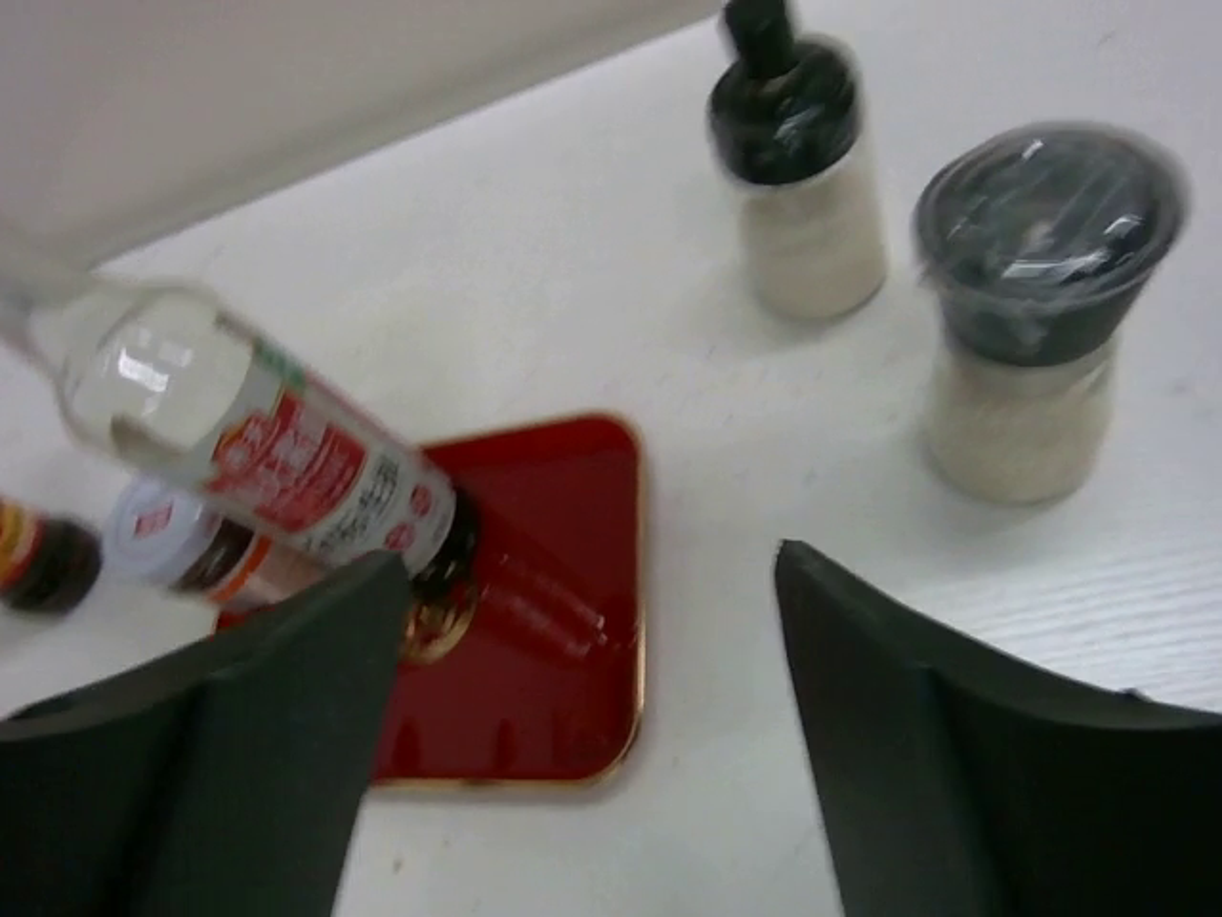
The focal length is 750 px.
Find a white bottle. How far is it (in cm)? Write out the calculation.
Position in the image: (787, 109)
Opposite edges: (726, 167), (867, 146)
Size in the image = √((867 - 726)² + (167 - 146)²) = 143 px
Real size ≈ 5.5 cm
Depth = focal length × real size / size in the image = 750 × 5.5 / 143 = 28.8 cm
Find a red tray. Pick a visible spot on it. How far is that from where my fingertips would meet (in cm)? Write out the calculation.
Where the fingertips would meet: at (589, 563), depth ≈ 14.9 cm
Red tray: at (531, 702), depth ≈ 32.6 cm
Forward = object depth - fingertip depth = 32.6 - 14.9 = 17.7 cm
Right of the fingertips ≈ -3.1 cm
Down from the fingertips ≈ 8.4 cm
Total distance = √(forward² + right² + down²) = √(17.7² + (-3.1)² + 8.4²) = 19.8 cm
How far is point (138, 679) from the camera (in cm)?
8.4
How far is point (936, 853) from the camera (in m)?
0.075
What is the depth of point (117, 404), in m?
0.233
